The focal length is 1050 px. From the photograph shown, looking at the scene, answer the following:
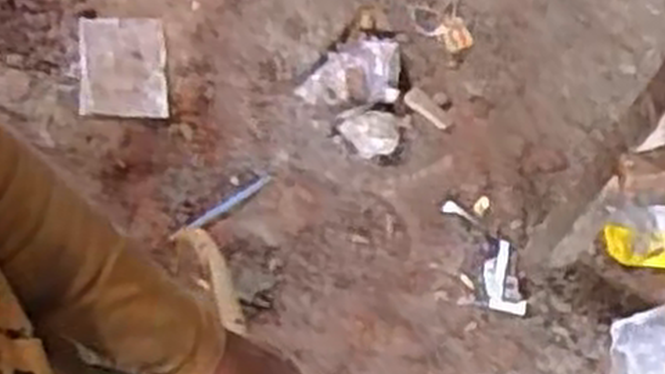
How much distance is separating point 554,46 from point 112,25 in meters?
0.671

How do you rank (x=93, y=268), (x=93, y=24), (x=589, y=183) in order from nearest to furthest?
(x=93, y=268)
(x=589, y=183)
(x=93, y=24)

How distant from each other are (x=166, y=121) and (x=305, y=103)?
20.2 cm

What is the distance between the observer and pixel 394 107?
61.94 inches

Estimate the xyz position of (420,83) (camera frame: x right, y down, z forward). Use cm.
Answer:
(13.4, -15.6, 159.2)

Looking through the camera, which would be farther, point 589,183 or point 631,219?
point 631,219

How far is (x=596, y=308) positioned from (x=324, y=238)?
396mm

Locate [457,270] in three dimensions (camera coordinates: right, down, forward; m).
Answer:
(0.177, 0.118, 1.476)

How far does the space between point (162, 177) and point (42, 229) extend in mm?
1031

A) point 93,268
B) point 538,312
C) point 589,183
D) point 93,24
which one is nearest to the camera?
point 93,268

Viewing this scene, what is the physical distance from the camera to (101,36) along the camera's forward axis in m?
1.596

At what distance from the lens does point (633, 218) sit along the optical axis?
58.94 inches

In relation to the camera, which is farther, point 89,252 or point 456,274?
point 456,274

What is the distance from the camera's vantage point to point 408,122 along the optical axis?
1.567 m

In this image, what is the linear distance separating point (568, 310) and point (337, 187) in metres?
0.374

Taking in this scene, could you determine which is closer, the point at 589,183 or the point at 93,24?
the point at 589,183

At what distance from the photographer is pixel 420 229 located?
1.501 meters

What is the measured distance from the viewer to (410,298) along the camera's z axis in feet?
4.809

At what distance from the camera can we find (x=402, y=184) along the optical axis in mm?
1529

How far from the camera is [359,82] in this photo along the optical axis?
5.181ft

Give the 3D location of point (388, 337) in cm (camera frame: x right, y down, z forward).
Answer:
(7.8, 20.7, 144.7)

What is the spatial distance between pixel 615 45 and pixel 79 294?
126.3cm

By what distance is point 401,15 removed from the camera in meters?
1.647
